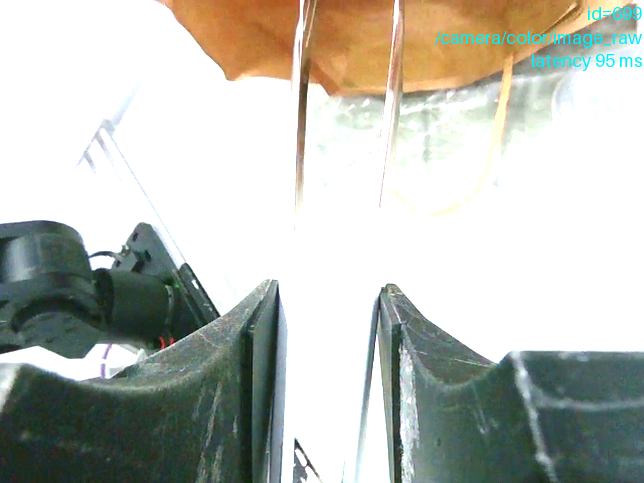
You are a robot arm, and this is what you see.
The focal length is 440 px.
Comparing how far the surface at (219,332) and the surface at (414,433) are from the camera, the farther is the surface at (219,332).
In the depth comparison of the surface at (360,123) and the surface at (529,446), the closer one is the surface at (529,446).
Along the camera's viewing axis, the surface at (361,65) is 30.4 centimeters out.
